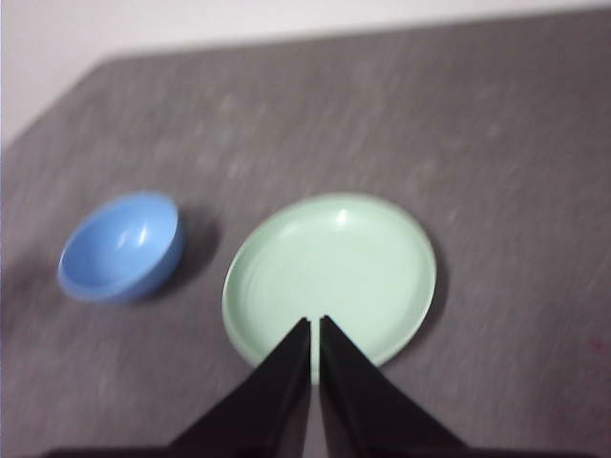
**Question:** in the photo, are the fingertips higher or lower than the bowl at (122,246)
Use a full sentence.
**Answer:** In the photo, the fingertips appear lower than the bowl at (122,246).

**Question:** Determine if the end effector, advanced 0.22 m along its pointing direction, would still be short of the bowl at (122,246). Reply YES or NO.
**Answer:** YES

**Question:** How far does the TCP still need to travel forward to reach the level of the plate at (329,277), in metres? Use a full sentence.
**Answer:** The remaining forward travel before the fingers are even with the plate at (329,277) is 0.274 m.

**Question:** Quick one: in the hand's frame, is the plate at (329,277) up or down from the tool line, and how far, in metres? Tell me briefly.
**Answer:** Move 0.127 m down.

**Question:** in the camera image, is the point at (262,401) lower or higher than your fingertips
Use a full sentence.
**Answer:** In the camera image, the point at (262,401) appears lower than the fingertips.

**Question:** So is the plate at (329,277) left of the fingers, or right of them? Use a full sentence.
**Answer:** Compared with the jaws, the plate at (329,277) is off to the right.

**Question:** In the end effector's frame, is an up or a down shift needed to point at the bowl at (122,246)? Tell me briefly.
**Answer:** Go down.

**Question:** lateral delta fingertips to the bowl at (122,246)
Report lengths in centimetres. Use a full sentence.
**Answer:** Taken left-right from the claw, the bowl at (122,246) is located 22.5 cm to the left.

